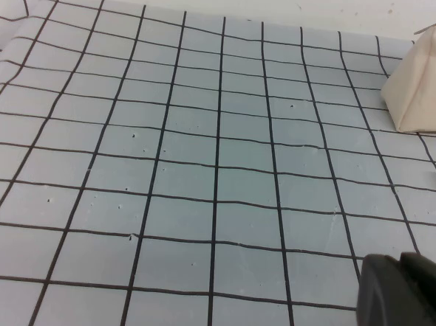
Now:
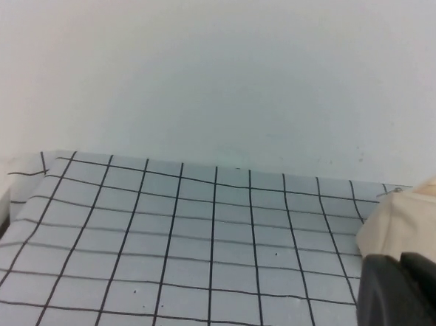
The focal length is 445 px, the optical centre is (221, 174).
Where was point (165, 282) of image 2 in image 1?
[167, 128]
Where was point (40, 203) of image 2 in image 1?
[23, 45]
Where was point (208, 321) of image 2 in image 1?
[215, 166]
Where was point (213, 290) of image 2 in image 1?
[221, 138]
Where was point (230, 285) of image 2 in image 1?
[240, 133]
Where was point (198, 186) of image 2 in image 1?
[203, 37]
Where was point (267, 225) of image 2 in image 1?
[281, 78]
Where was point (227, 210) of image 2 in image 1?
[236, 62]
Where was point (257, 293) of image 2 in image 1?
[270, 142]
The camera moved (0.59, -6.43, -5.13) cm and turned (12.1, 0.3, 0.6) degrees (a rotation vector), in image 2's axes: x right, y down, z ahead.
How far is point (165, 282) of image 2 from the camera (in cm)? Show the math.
Same point in image 1: (167, 128)
Lens distortion: small
With the camera's turn undone = (167, 128) rotated by (-12.1, -0.3, -0.6) degrees = (165, 223)
Parallax in y = 223 - 282 = -59 px
Pixels from centre = 223 - 174 = 49 px
Depth = (focal length × move down - pixels from centre × move ahead) / parallax = (445 × (-6.43) - 49 × (-5.13)) / (-59) = (-2861.35 - (-251.37)) / (-59) = -2609.98 / (-59) = 44.2 cm
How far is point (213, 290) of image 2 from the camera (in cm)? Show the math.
Same point in image 1: (221, 138)
Lens distortion: small
With the camera's turn undone = (221, 138) rotated by (-12.1, -0.3, -0.6) degrees = (219, 232)
Parallax in y = 232 - 290 = -58 px
Pixels from centre = 232 - 174 = 58 px
Depth = (focal length × move down - pixels from centre × move ahead) / parallax = (445 × (-6.43) - 58 × (-5.13)) / (-58) = (-2861.35 - (-297.54)) / (-58) = -2563.81 / (-58) = 44.2 cm
